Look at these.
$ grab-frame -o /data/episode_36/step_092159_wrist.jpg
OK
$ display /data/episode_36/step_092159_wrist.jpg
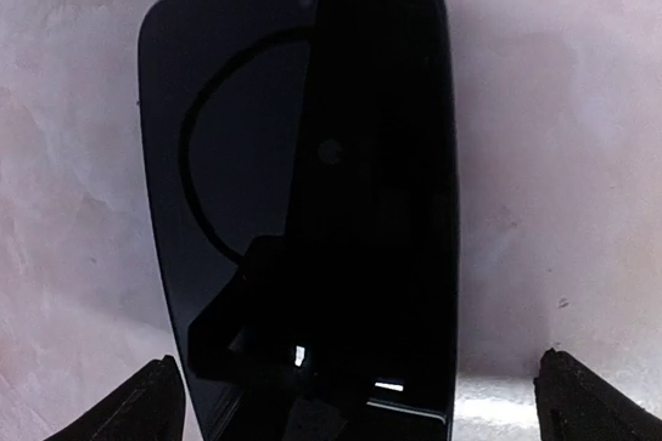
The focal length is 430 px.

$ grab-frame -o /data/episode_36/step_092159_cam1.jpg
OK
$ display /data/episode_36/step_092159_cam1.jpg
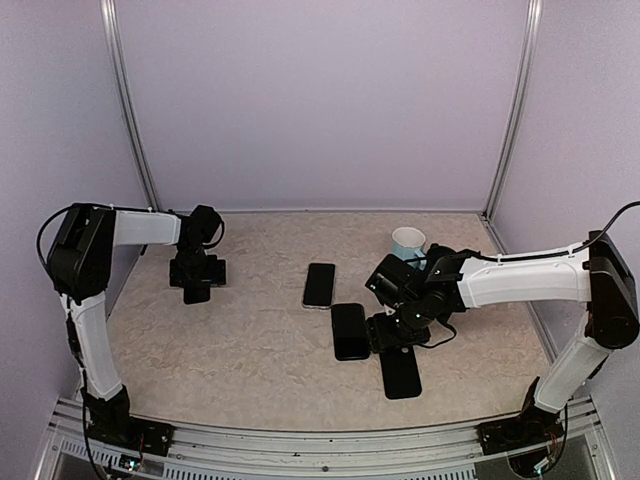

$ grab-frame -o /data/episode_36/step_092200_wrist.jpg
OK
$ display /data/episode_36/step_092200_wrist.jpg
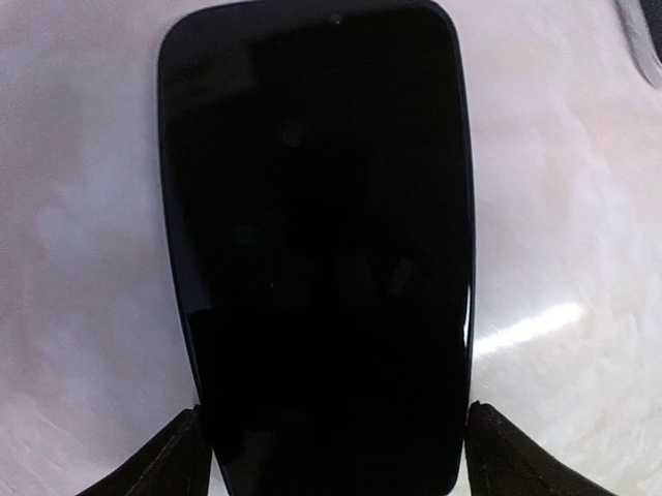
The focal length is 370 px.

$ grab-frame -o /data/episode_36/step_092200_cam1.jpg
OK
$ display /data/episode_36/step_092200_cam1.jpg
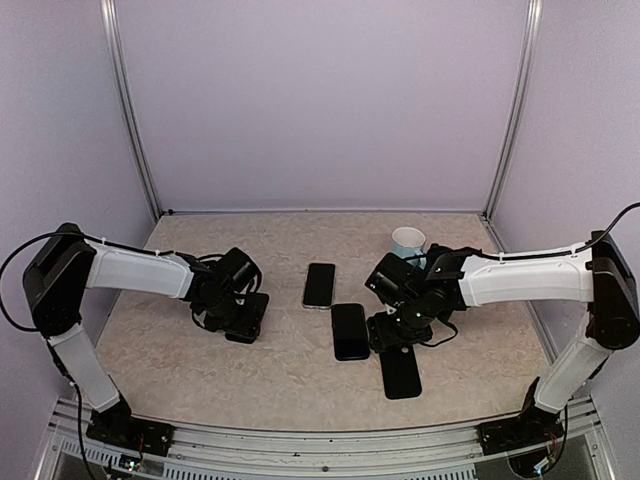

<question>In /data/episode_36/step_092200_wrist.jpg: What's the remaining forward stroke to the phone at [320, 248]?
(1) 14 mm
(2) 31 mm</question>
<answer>1</answer>
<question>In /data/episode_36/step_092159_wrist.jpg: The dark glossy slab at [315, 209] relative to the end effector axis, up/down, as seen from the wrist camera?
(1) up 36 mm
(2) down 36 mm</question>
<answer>1</answer>
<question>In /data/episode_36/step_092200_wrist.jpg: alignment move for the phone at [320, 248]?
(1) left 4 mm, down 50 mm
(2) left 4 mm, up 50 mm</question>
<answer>2</answer>
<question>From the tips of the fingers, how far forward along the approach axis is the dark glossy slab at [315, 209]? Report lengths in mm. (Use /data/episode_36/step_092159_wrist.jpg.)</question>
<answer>23 mm</answer>
